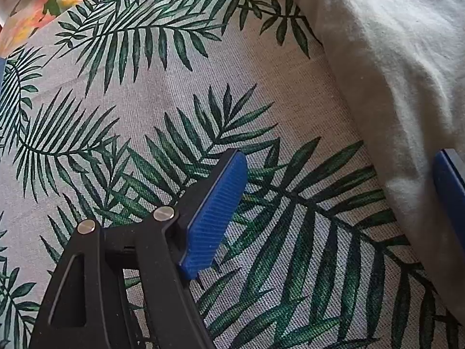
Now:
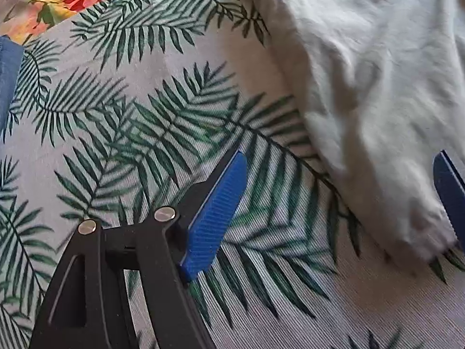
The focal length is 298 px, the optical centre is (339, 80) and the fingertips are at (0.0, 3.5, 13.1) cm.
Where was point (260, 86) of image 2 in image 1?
[311, 127]
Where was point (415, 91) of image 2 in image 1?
out of view
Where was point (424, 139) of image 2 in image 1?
out of view
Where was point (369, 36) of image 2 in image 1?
[457, 46]
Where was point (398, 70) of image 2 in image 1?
out of view
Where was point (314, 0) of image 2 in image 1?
out of view
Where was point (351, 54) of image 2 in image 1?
[443, 79]
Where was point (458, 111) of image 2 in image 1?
out of view
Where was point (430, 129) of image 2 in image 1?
out of view
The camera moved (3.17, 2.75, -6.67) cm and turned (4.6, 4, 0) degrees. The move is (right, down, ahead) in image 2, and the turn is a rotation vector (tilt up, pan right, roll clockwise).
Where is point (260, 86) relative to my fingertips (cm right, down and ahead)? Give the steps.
Match in image 1: (311, 127)
Lens distortion: small
Without the rotation = (311, 127) rotated by (-4.6, -4, 0) degrees = (289, 152)
Disparity in y = 152 − 86 = 66 px
Pixels from centre = 152 − 80 = 72 px
Depth = (focal length × move down − pixels from centre × move ahead) / disparity = (298 × 2.75 − 72 × (-6.67)) / 66 = (819.5 − (-480.24)) / 66 = 1299.74 / 66 = 19.7 cm
Right of the camera ≈ -5.4 cm
Down from the camera ≈ 0.4 cm
Offset = (right, down, depth) − fingertips = (-5.4, 0.4, 19.7) − (0.0, 3.5, 13.1) = (-5.4, -3.1, 6.6) cm
Between the fingers? no
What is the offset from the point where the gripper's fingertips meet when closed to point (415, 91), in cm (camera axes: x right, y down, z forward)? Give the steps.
Match in image 1: out of view, so can't triangulate
Depth by eye ≈ 19.4 cm
Right of the camera = (x − centre x) × depth / focal length = (415 − 339) × 19.4 / 298 = 4.9 cm
Down from the camera = (y − centre y) × depth / focal length = (91 − 80) × 19.4 / 298 = 0.7 cm
Offset = (right, down, depth) − fingertips = (4.9, 0.7, 19.4) − (0.0, 3.5, 13.1) = (4.9, -2.8, 6.3) cm
Between the fingers? no
